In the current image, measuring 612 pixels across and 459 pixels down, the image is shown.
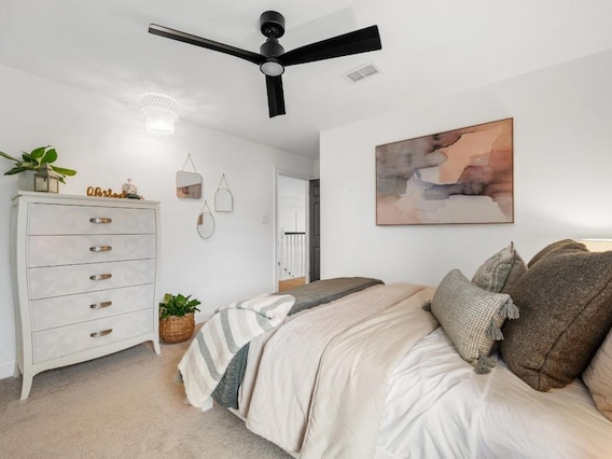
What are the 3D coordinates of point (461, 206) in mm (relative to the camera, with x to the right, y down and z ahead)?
(1414, -212, 2532)

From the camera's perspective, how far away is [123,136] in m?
2.83

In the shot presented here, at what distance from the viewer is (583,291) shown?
83cm

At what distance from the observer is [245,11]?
164 centimetres

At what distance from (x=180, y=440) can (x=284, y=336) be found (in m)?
0.84

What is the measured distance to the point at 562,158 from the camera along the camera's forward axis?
2122mm

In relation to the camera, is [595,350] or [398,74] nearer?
[595,350]

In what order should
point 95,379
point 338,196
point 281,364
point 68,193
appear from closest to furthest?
point 281,364, point 95,379, point 68,193, point 338,196

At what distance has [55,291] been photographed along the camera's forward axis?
6.52 feet

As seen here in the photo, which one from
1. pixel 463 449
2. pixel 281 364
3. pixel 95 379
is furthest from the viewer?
pixel 95 379

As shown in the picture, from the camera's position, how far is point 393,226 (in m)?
3.00

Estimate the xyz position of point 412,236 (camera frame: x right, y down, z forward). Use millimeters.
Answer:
(1094, 70, 2880)

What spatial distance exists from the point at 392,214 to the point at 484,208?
2.74 ft

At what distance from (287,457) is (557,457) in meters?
1.12

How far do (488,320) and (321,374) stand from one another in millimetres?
643

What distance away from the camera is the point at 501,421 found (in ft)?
2.55

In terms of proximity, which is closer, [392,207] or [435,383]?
[435,383]

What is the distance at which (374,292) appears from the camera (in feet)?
6.26

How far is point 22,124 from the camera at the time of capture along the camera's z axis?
228 centimetres

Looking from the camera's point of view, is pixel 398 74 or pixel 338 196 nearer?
pixel 398 74

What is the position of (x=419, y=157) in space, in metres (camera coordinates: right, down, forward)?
(1.13, -0.71, 2.78)

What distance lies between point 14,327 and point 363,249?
10.3 feet

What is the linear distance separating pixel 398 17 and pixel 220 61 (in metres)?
1.27
